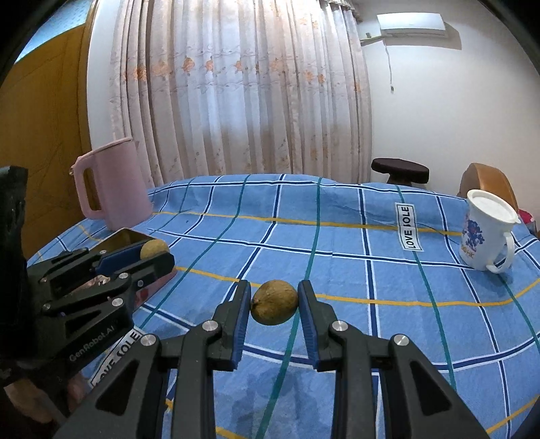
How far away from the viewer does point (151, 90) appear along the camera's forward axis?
757mm

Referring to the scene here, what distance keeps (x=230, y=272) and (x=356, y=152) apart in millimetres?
2168

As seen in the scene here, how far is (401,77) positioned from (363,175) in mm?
1314

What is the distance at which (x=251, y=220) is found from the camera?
37.6cm

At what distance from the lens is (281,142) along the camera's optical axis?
133.9cm

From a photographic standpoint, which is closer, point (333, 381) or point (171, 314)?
point (333, 381)

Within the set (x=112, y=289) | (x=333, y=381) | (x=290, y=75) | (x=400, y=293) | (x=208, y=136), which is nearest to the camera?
(x=112, y=289)

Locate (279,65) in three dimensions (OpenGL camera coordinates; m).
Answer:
(0.049, 1.168, -1.098)

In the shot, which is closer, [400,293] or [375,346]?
[375,346]

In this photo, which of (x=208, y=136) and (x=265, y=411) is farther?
(x=208, y=136)

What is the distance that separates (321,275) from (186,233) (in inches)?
9.98

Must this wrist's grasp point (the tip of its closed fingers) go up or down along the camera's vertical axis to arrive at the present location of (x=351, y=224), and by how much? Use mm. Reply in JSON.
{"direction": "up", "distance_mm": 50}

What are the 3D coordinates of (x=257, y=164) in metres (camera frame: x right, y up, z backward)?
(-0.101, 0.459, -1.352)

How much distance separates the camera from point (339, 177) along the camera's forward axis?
6.425 ft

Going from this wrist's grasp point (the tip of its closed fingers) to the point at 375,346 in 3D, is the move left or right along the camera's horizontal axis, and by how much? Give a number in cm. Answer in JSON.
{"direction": "right", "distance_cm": 4.1}

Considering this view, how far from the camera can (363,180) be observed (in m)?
2.183

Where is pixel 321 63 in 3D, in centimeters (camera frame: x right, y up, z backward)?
(43.1, 147.0, -131.8)

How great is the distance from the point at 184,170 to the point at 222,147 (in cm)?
29.7

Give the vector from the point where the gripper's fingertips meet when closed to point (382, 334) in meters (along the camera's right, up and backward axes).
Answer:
(0.099, -0.056, -0.023)

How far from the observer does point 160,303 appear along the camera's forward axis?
0.694 ft

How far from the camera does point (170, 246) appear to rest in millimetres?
326

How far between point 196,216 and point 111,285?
0.332 metres

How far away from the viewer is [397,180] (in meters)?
1.628

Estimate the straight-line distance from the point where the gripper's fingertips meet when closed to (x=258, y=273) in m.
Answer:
0.125

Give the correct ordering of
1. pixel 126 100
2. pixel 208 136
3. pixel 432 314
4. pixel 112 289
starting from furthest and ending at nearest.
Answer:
pixel 208 136 → pixel 126 100 → pixel 432 314 → pixel 112 289

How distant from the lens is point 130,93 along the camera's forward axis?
0.667m

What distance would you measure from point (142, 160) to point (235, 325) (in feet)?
3.540
